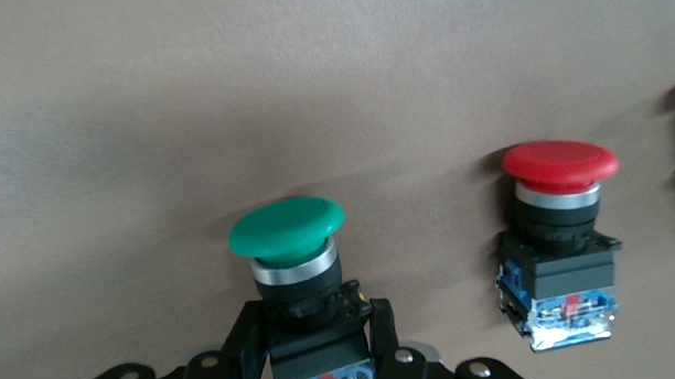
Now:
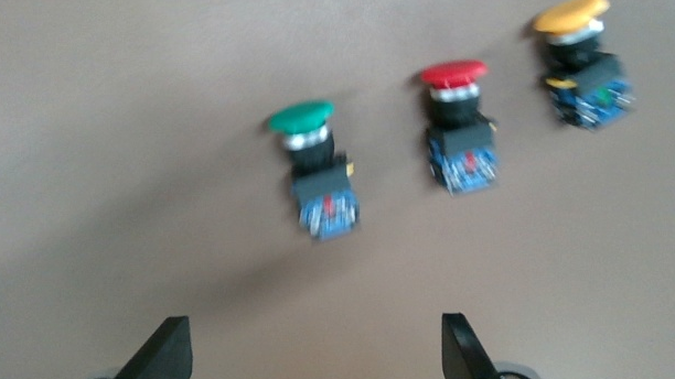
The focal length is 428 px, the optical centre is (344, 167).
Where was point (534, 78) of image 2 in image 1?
[673, 173]
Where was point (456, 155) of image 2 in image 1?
[551, 298]
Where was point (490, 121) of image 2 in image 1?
[611, 245]
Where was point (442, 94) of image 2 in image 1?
[538, 196]
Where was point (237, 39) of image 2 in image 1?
[220, 81]
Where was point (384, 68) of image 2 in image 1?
[444, 142]
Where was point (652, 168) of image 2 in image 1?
out of view
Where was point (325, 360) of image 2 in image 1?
out of view
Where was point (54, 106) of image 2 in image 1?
out of view
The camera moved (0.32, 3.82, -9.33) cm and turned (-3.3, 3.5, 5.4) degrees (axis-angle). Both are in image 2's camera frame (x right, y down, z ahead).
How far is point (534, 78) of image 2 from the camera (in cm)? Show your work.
In image 1: (673, 173)
Lens distortion: small
Without the rotation = (673, 173) rotated by (3.3, -3.5, -5.4) degrees = (632, 120)
Shift in x = 632 - 534 = 98 px
Pixels from centre = 632 - 344 = 288 px
Depth = (focal length * move right - pixels from centre * move ahead) / shift = (428 * 0.32 - 288 * (-9.33)) / 98 = (136.96 - (-2687.04)) / 98 = 2824 / 98 = 28.8 cm
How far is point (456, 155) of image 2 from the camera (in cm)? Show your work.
In image 1: (551, 298)
Lens distortion: small
Without the rotation = (551, 298) rotated by (3.3, -3.5, -5.4) degrees = (527, 250)
Shift in y = 250 - 155 = 95 px
Pixels from centre = 250 - 167 = 83 px
Depth = (focal length * move down - pixels from centre * move ahead) / shift = (428 * 3.82 - 83 * (-9.33)) / 95 = (1634.96 - (-774.39)) / 95 = 2409.35 / 95 = 25.4 cm
